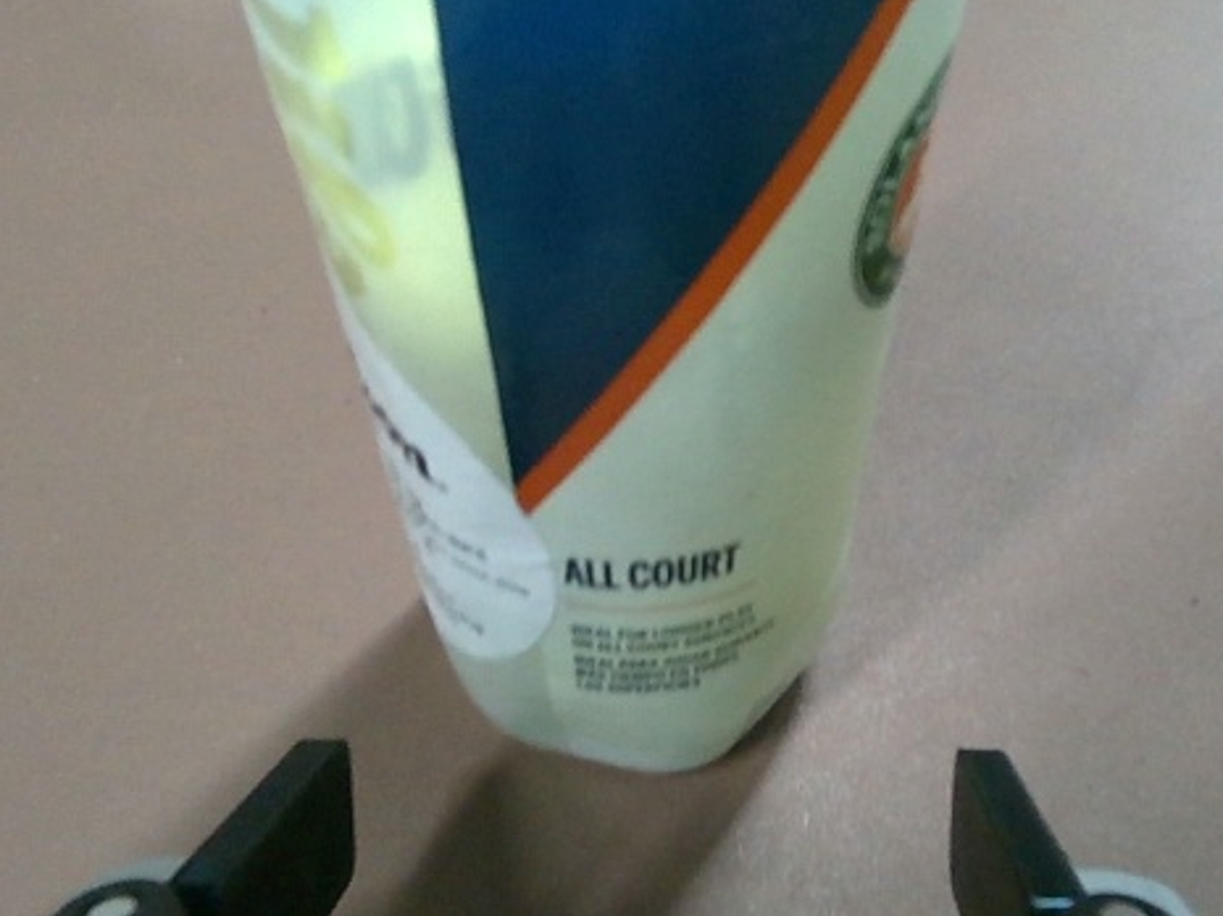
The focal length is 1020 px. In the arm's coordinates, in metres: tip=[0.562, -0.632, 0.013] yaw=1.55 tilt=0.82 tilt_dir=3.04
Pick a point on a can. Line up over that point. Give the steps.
Can: pixel (629, 254)
Where the gripper would land: (652, 840)
Offset right in the picture ≈ -0.004 m
Offset up in the picture ≈ 0.011 m
Picture right, in the arm's axes = (cos(yaw), sin(yaw)) = (cos(1.55), sin(1.55)) = (0.021, 1.000)
Picture up, in the arm's axes = (-sin(yaw), cos(yaw)) = (-1.000, 0.021)
Move = offset right * picture right + offset up * picture up = -0.004 * (0.021, 1.000) + 0.011 * (-1.000, 0.021) = (-0.011, -0.004) m
Target = tip + move = (0.562, -0.632) + (-0.011, -0.004) = (0.551, -0.636) m
Distance to move = sqrt((-0.011)^2 + (-0.004)^2) = 0.012 m
Lined up before the move (within 0.02 m)? 0.012 < 0.02, so yes
